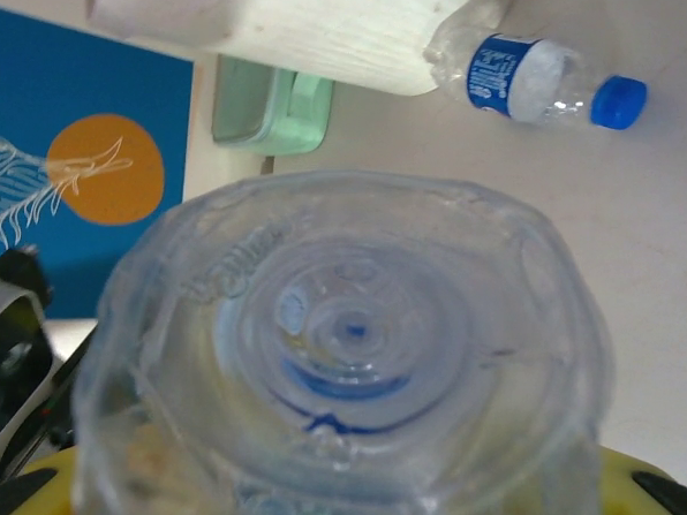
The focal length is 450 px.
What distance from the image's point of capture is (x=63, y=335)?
0.653m

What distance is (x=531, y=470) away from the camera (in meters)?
0.073

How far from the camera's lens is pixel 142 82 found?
0.675 m

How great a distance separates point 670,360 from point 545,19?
0.265 m

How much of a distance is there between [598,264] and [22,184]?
0.687 meters

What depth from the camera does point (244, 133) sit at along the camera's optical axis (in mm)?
616

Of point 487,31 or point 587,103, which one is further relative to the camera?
point 487,31

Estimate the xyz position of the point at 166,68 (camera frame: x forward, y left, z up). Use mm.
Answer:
(692, 274, 292)

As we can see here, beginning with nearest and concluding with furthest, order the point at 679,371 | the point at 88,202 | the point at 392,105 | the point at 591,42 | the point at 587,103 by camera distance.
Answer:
the point at 679,371, the point at 587,103, the point at 591,42, the point at 392,105, the point at 88,202

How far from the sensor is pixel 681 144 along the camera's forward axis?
10.86 inches

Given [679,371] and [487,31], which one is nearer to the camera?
[679,371]

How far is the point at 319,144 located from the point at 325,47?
0.885 ft

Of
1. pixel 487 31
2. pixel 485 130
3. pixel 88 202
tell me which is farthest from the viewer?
pixel 88 202

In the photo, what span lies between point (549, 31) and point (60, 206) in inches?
25.06

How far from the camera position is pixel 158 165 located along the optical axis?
0.701 meters

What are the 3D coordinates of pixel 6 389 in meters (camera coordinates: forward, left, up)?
(0.139, 0.106, -0.042)

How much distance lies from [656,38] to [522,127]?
10.0 centimetres

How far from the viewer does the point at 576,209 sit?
327mm

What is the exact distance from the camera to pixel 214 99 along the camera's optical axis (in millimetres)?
732

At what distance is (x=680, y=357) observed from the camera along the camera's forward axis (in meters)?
0.270

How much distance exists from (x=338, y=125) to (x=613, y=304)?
400mm

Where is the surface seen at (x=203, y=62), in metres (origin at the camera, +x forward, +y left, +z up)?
(0.724, 0.226, 0.314)

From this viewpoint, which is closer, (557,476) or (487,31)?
(557,476)
